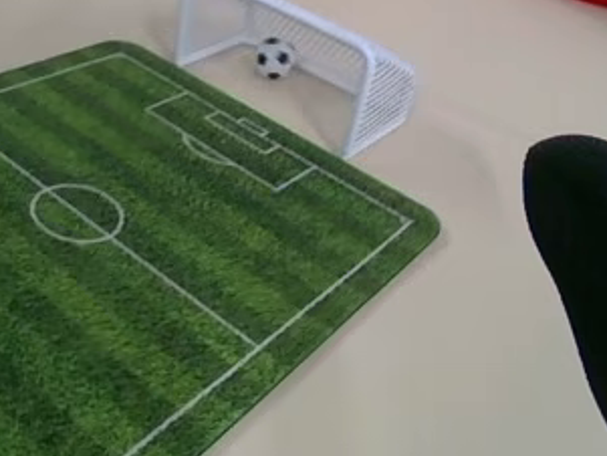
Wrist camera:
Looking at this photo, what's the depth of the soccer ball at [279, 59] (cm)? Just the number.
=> 43.2
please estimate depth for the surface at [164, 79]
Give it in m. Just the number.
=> 0.400
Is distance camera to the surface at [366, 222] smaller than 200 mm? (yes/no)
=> No.
